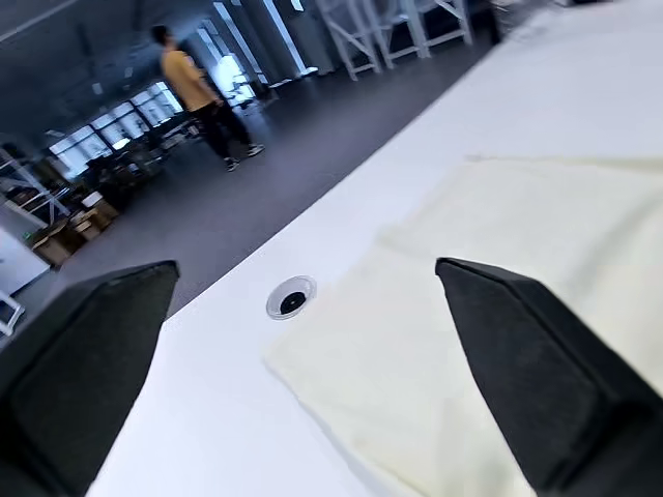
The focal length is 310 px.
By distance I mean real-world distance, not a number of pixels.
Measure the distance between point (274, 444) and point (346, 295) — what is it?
0.500 feet

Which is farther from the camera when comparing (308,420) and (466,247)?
(466,247)

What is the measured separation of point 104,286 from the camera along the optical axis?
0.219ft

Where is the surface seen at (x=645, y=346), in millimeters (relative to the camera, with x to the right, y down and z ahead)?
(184, 49, 180)

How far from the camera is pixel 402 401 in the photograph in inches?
8.28

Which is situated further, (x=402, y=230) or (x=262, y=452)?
(x=402, y=230)

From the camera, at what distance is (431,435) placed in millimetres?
186

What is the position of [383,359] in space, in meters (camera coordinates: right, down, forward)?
(0.042, 0.076, 0.244)

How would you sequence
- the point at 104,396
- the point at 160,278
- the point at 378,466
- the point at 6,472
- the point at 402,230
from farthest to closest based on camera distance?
1. the point at 402,230
2. the point at 378,466
3. the point at 160,278
4. the point at 104,396
5. the point at 6,472

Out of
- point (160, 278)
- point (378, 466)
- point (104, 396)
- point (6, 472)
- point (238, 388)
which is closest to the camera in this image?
point (6, 472)

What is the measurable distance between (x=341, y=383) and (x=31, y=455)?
0.209m

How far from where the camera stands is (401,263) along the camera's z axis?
338 mm

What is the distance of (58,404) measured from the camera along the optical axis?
53 mm

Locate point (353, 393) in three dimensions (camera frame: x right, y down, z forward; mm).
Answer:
(18, 96, 229)

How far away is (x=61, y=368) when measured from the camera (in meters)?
0.054

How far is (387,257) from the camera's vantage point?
35.6cm

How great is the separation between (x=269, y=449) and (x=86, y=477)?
183 millimetres

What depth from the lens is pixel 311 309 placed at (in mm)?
329

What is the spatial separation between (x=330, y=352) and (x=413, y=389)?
0.080 m

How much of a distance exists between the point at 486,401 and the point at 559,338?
0.101ft

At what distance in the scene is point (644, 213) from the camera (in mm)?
263

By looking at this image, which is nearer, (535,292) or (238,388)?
(535,292)

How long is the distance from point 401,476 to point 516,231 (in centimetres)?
24.8
